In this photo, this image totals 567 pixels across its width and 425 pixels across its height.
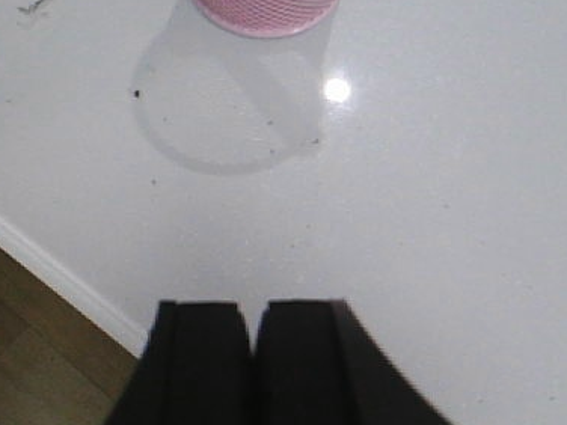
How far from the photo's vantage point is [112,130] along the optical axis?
34.1cm

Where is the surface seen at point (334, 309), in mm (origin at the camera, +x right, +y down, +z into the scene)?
(7, 14, 111)

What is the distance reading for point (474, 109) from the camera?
0.359m

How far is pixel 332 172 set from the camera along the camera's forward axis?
34.1 centimetres

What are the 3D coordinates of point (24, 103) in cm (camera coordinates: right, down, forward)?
(-12.3, -5.2, 34.4)

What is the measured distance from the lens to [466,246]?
0.330 metres

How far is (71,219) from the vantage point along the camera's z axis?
323 millimetres

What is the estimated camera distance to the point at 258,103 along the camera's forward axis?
0.353 m

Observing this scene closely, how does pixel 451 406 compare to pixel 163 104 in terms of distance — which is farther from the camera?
pixel 163 104

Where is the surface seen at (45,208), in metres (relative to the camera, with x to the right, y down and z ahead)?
(-0.105, -0.002, 0.324)

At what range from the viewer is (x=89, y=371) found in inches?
43.20

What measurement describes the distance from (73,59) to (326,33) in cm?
12.7

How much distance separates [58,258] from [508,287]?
192 millimetres

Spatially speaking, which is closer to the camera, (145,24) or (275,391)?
(275,391)

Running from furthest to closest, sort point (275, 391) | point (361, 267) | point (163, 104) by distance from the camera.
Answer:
1. point (163, 104)
2. point (361, 267)
3. point (275, 391)

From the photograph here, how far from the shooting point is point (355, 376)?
9.3 cm

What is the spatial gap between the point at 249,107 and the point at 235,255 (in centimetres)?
7.5

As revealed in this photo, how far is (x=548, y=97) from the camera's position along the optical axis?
0.364m

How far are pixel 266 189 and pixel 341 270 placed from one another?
0.163ft

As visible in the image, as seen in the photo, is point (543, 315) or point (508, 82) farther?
point (508, 82)

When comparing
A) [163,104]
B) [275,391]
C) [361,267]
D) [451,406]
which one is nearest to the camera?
[275,391]

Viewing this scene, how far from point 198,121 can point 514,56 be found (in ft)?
0.528

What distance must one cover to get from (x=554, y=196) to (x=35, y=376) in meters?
0.924
